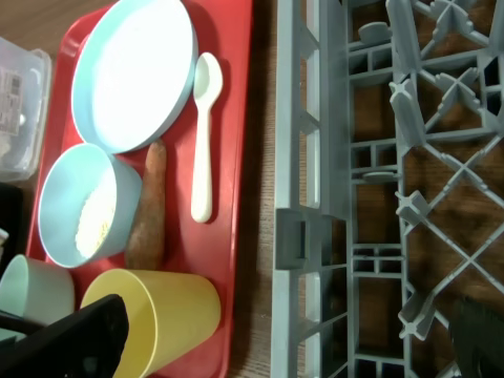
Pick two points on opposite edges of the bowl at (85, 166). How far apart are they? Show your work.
True size ≈ 11.6 cm
Opposite edges: (70, 267), (102, 150)
Apparent size = √((102 - 70)² + (267 - 150)²) = 121 px
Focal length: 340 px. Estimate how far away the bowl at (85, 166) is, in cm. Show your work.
Depth = focal length · true size / apparent size = 340 · 11.6 / 121 = 32.6 cm
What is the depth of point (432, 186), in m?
0.23
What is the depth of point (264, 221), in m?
0.28
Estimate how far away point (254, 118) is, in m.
0.30
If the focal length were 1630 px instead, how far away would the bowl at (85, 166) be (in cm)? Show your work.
Depth = focal length · true size / apparent size = 1630 · 11.6 / 121 = 156.3 cm
